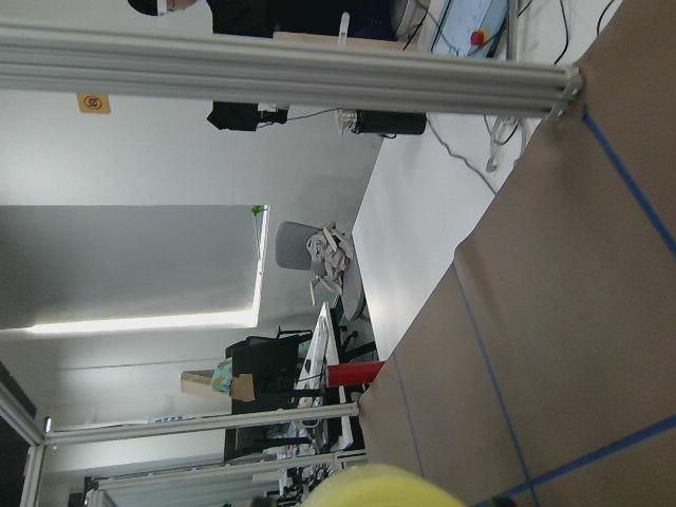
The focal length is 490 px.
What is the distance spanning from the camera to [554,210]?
0.673 m

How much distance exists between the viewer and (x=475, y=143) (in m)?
1.060

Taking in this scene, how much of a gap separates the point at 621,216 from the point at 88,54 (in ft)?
1.986

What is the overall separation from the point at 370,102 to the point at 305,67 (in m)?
0.089

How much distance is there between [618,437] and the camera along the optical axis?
573mm

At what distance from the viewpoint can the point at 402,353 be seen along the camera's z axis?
3.976ft

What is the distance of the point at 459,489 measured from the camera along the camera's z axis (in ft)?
3.093

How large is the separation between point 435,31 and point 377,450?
1.129 m

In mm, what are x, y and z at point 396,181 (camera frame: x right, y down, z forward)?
(176, -218, 1504)

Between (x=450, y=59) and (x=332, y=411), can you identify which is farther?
(x=332, y=411)

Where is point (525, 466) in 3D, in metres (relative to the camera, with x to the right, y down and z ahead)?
(0.284, 0.328, 0.745)

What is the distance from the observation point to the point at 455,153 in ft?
3.771

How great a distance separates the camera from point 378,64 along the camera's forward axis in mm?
542

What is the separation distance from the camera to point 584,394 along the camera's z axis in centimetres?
62.4

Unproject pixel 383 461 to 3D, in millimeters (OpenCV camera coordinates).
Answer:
(124, 582, 1358)

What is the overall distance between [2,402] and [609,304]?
130.1cm

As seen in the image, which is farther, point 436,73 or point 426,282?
point 426,282

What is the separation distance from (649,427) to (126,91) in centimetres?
67.5

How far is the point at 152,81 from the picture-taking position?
1.705 feet

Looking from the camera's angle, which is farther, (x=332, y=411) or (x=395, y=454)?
(x=332, y=411)

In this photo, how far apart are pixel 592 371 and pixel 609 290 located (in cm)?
10.8

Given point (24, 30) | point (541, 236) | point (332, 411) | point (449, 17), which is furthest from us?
point (332, 411)

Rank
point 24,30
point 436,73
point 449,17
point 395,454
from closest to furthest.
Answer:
point 24,30 → point 436,73 → point 449,17 → point 395,454
